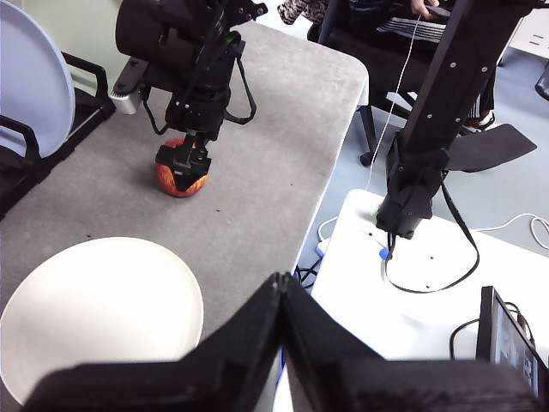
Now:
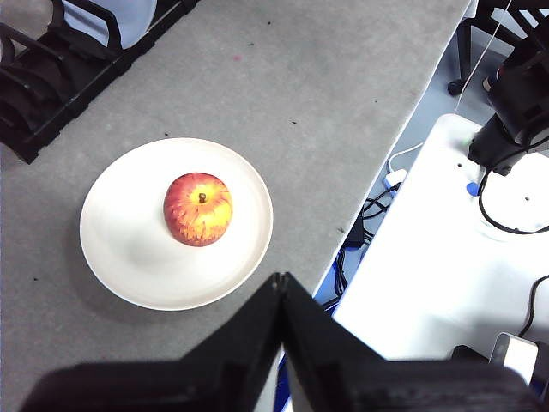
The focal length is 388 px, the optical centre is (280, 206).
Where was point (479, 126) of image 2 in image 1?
[381, 198]
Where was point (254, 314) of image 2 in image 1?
on the gripper
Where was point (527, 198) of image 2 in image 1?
[431, 257]
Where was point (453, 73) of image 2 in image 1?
[363, 147]
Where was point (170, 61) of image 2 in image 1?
[91, 164]
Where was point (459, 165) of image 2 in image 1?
[370, 234]
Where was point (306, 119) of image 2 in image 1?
[229, 207]
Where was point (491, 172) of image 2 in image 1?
[398, 237]
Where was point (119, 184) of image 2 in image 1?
[39, 293]
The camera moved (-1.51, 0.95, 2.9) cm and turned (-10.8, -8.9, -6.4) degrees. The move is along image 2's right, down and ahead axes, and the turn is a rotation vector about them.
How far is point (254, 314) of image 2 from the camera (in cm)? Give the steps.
Same point in image 1: it moves with the camera, so can't triangulate
Estimated depth: about 9.9 cm
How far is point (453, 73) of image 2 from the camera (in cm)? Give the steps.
Same point in image 1: (363, 147)
Lens distortion: small
With the camera's turn undone = (363, 147) rotated by (10.8, 8.9, 6.4) degrees = (446, 78)
Disparity in x = 446 - 453 = -7 px, too small to triangulate
Estimated depth: about 173.7 cm
